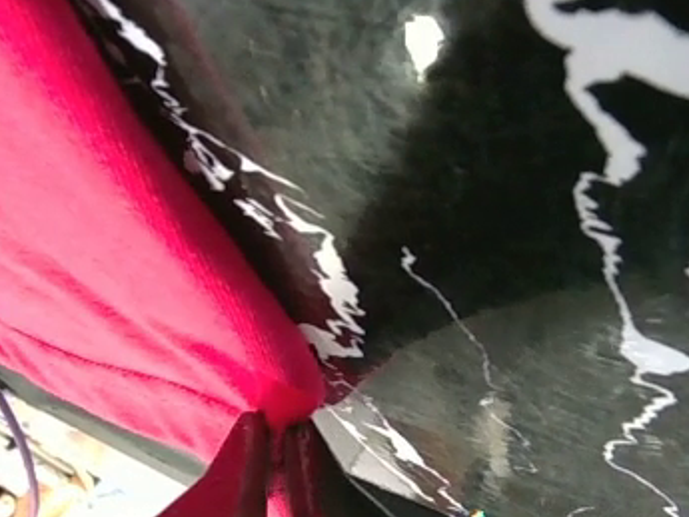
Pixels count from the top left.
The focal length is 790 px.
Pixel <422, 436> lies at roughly 14.3 centimetres from the camera.
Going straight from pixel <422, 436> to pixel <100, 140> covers 8.1 centimetres.
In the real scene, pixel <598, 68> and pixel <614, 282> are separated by 2.6 centimetres, point to point.
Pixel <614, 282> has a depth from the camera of 7.5 centimetres.
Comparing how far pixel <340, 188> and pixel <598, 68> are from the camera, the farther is pixel <340, 188>.
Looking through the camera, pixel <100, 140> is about 9.3 centimetres away.
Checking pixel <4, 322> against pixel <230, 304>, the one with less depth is pixel <230, 304>.
